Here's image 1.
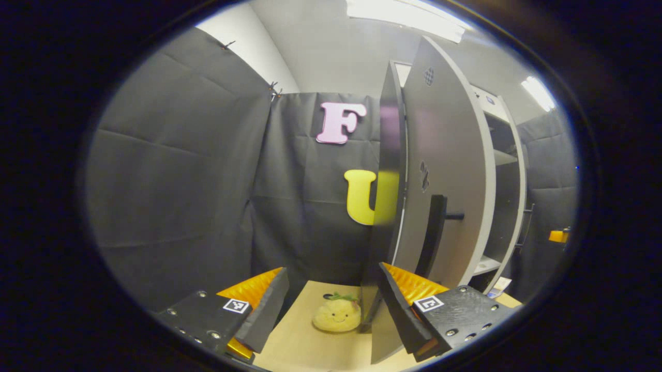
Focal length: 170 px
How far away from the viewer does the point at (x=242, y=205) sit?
77 centimetres
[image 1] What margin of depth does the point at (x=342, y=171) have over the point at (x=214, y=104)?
35 centimetres
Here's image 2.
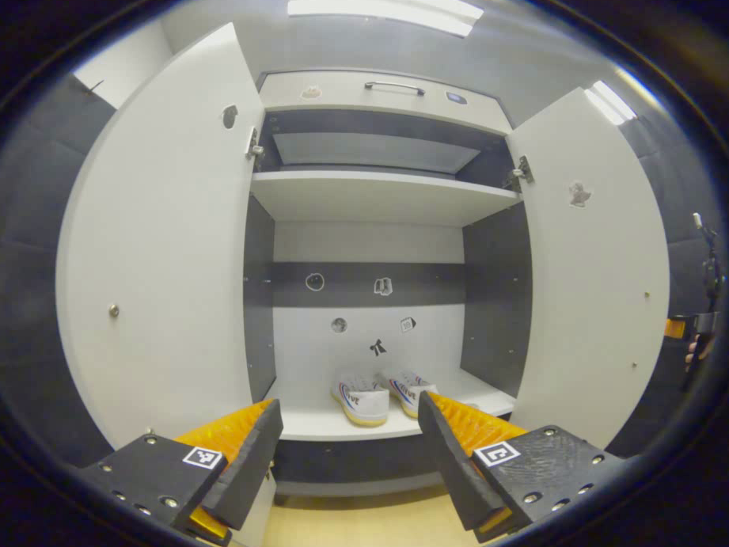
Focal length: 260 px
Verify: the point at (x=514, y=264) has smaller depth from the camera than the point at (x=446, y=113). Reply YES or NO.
NO
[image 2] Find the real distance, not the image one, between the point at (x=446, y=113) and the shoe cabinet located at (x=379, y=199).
24 centimetres
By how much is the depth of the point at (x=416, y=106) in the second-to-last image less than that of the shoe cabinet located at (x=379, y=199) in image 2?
18 centimetres
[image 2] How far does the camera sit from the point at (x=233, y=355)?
30 centimetres
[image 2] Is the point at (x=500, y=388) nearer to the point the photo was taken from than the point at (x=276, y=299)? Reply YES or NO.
YES
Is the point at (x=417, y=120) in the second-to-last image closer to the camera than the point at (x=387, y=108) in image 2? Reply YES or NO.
YES
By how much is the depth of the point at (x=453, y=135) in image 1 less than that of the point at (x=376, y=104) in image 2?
19 centimetres
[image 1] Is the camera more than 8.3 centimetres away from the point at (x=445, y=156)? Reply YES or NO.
YES
